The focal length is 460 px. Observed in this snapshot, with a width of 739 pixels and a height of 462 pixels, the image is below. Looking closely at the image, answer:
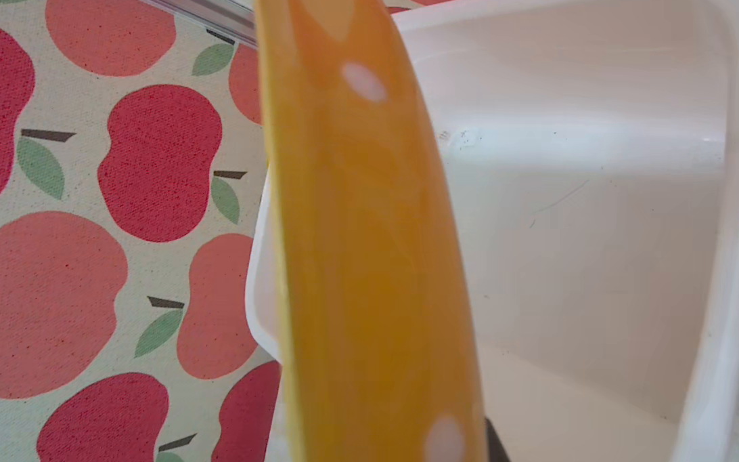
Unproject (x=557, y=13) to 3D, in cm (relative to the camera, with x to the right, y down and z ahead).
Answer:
(9.2, -10.0, 20.5)

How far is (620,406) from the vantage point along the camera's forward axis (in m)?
0.311

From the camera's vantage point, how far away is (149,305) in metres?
0.617

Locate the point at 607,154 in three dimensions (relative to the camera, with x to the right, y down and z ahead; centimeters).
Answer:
(18.9, -5.7, 33.7)

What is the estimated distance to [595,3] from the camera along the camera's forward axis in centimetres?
18.6

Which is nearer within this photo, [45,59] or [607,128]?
[607,128]

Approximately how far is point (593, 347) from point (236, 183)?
50.9 cm

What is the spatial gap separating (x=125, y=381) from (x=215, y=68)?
0.390 metres

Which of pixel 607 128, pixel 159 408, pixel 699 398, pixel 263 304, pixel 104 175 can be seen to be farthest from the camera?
pixel 159 408

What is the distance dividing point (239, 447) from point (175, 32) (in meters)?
0.551

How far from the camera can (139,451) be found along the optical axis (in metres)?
0.637

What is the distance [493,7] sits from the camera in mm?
224

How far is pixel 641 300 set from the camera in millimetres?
306

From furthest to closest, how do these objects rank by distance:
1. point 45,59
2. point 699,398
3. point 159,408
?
point 159,408 → point 45,59 → point 699,398

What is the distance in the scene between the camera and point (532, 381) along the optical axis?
364mm

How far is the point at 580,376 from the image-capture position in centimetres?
33.2

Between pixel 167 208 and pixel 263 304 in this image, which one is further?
pixel 167 208

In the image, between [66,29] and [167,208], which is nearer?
[66,29]

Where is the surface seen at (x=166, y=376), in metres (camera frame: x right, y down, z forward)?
(-0.258, 0.172, 0.643)

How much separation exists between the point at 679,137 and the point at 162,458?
69.0 centimetres

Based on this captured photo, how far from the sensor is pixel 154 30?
1.892ft

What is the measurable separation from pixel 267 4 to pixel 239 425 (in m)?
0.739

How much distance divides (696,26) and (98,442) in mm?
703
